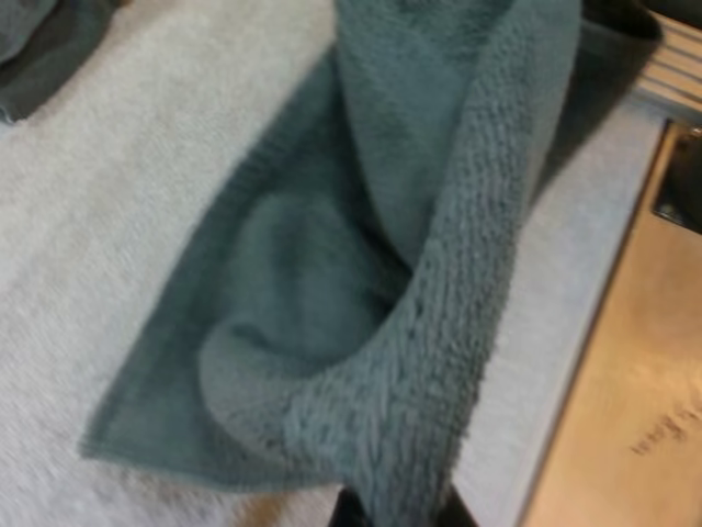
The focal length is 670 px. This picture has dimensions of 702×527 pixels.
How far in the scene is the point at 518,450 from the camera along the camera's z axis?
0.404 meters

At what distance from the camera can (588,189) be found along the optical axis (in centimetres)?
48.6

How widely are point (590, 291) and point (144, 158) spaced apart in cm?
32.0

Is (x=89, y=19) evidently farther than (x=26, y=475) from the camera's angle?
Yes

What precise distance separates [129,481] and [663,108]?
45.9cm

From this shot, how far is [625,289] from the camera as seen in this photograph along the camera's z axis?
453 mm

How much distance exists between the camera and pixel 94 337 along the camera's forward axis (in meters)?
0.417

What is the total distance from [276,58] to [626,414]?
0.352 meters

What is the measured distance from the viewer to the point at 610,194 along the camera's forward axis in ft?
1.594

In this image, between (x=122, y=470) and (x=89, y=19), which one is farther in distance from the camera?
(x=89, y=19)

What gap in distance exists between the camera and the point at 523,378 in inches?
16.68

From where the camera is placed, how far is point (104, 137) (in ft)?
1.547

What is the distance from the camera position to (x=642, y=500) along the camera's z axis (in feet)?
1.287

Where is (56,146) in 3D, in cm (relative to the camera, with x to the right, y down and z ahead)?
(-21.3, -8.9, 46.5)

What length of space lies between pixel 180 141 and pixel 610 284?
0.314 meters

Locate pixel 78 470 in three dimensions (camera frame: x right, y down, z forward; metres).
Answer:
(-0.165, 0.112, 0.387)
